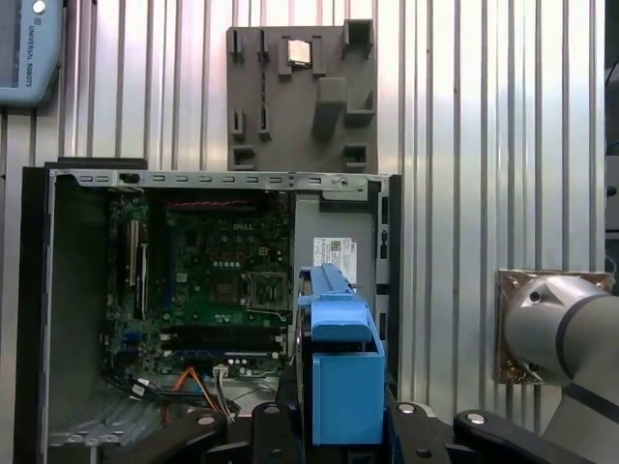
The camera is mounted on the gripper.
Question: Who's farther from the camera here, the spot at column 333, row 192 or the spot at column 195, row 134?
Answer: The spot at column 195, row 134.

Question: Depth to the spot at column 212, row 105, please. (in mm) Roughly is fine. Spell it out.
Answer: Five hundred thirty-nine millimetres.

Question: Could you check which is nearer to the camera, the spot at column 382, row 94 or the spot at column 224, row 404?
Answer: The spot at column 224, row 404.

